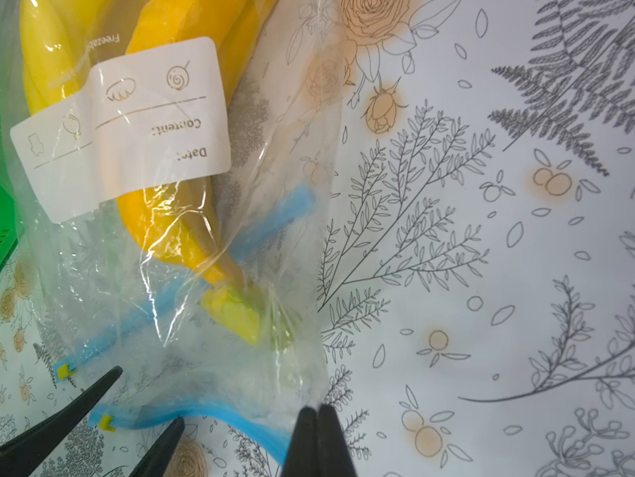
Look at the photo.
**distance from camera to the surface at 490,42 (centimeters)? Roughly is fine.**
15

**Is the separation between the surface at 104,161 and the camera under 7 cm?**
No

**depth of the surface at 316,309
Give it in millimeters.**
182

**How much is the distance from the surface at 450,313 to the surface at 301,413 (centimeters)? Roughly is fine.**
9

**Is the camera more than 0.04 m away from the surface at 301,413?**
Yes

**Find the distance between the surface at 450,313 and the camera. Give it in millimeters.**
155

